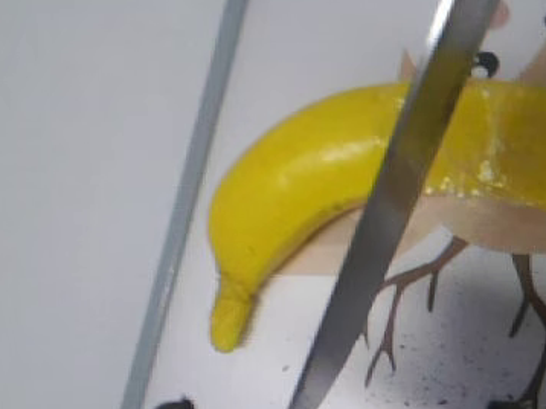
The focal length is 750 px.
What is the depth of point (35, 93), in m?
0.284
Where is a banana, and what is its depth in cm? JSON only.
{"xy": [529, 145], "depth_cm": 20.3}
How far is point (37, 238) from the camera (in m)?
0.284
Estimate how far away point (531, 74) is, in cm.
23.5
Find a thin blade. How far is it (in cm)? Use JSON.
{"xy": [327, 359], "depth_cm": 25.0}
